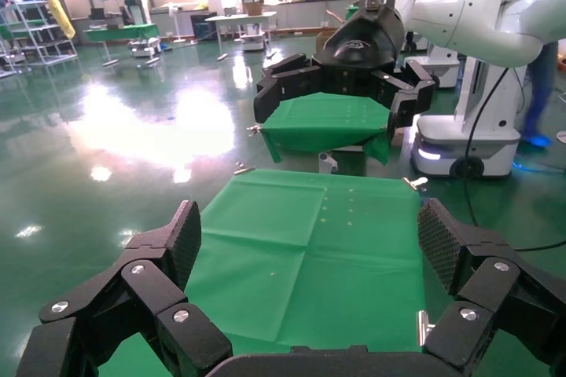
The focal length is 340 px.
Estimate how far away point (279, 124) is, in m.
1.435
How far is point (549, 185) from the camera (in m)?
2.022
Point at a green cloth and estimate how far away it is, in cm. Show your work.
Position in the image: (134, 31)
Edge pixels: (87, 35), (157, 30)
Size in the image = √((157 − 87)² + (35 − 30)²) = 70 px
Physical size ≈ 120.6 cm
Depth = focal length × physical size ÷ size in the image = 340 × 120.6 ÷ 70 = 585.8 cm
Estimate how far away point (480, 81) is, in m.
1.834
